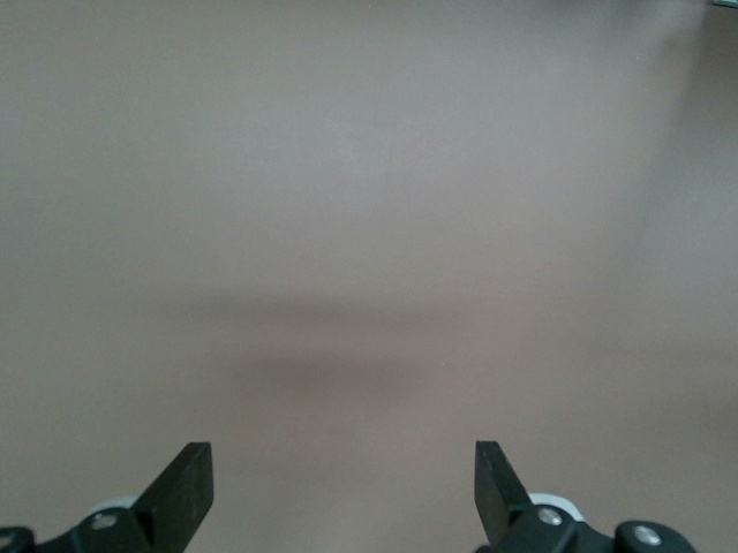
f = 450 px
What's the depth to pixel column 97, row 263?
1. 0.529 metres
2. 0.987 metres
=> 1
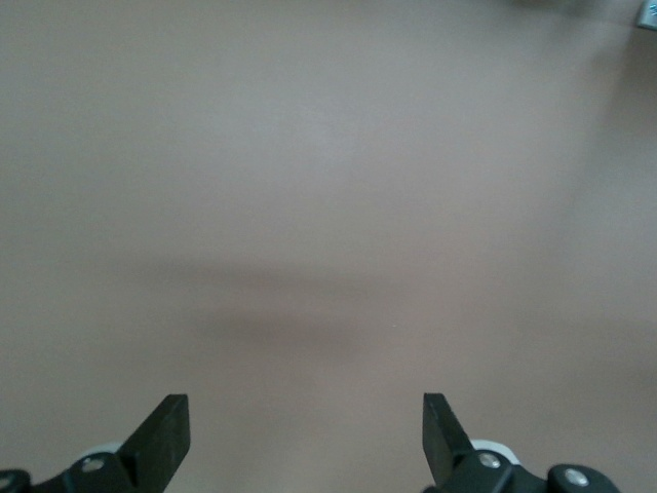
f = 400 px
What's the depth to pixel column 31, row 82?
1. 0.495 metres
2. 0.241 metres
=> 1
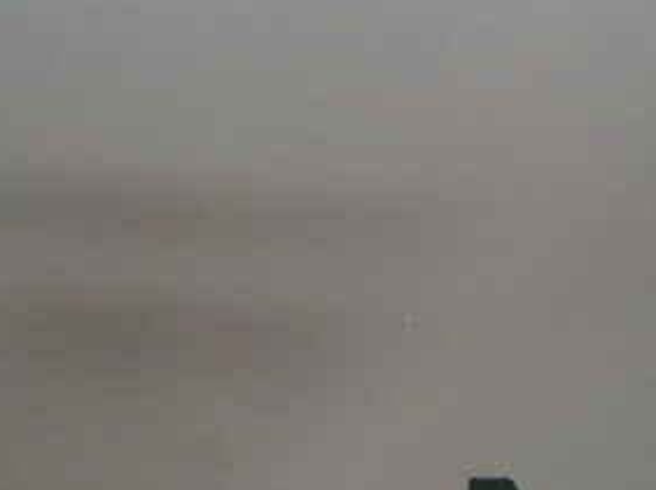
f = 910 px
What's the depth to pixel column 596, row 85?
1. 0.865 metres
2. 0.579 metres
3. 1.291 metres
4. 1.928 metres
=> 2
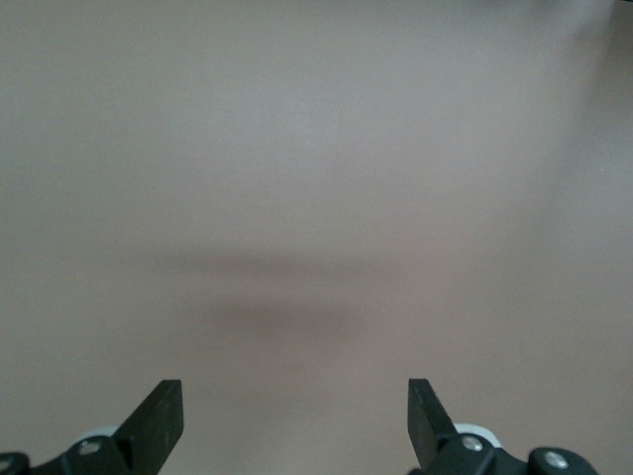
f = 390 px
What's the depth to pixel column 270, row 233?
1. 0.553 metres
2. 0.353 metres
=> 1
